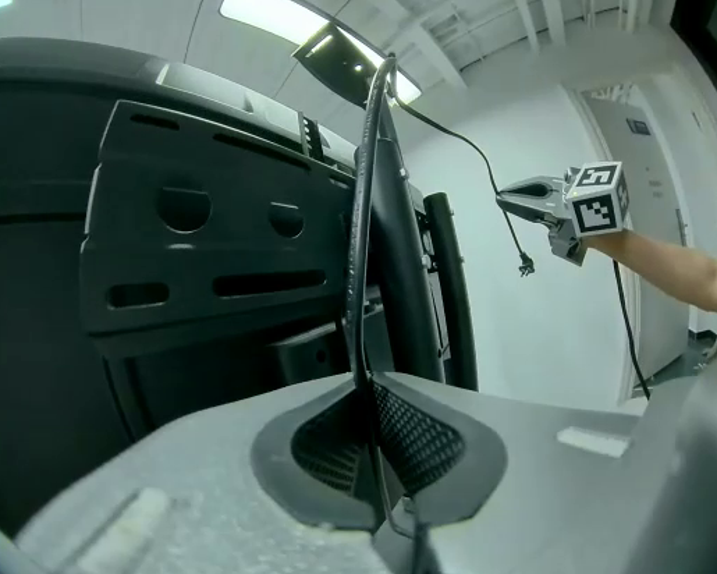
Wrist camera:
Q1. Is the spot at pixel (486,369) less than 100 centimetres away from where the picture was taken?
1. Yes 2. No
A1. 2

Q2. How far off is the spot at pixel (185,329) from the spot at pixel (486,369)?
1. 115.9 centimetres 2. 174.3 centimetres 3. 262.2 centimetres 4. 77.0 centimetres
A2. 2

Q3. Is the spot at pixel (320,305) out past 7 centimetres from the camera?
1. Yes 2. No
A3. 1

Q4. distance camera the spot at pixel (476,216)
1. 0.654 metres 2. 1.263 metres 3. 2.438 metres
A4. 2

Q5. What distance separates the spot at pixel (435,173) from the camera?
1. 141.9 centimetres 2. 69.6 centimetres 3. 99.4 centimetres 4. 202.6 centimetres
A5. 1

